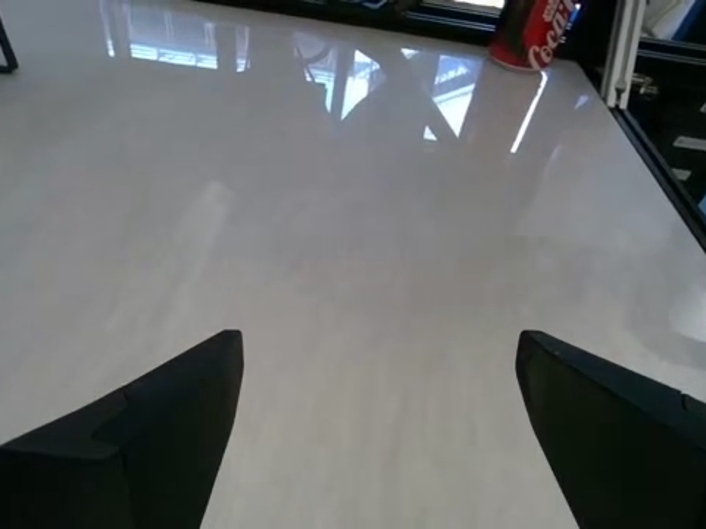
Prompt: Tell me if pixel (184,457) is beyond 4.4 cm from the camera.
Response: yes

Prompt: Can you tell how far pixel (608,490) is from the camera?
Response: 7.6 cm

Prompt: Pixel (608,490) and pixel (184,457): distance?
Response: 6.7 cm

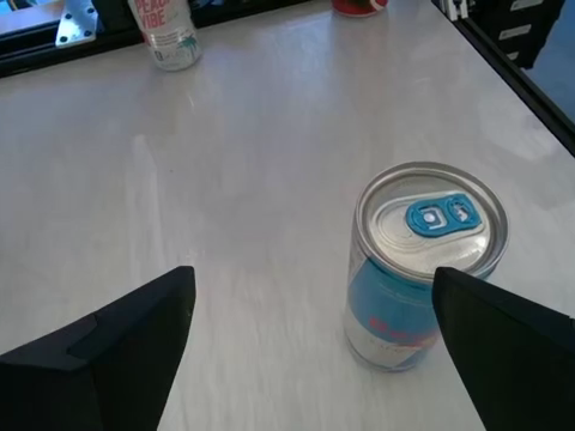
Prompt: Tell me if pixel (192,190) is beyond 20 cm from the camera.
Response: yes

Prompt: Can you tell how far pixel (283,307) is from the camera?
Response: 26.5 cm

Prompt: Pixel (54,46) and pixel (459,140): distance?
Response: 46.8 cm

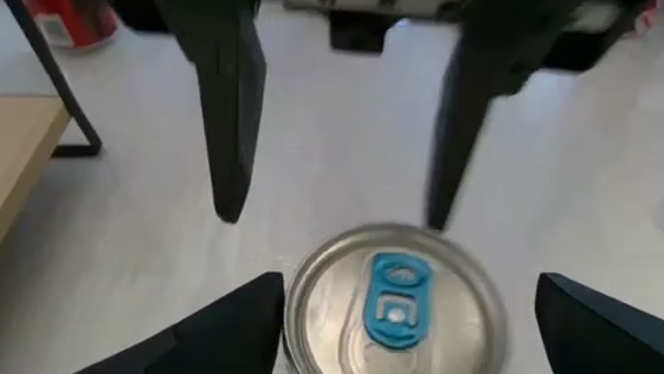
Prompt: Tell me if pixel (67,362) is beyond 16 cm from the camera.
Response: yes

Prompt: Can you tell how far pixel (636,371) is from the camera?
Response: 6.6 cm

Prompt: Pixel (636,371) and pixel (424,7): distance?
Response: 12.0 cm

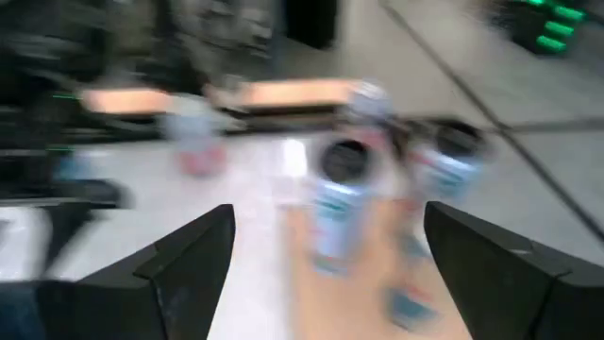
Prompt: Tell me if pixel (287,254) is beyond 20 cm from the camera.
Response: yes

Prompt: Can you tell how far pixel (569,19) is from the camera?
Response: 251.5 cm

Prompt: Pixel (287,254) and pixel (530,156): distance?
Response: 191.4 cm

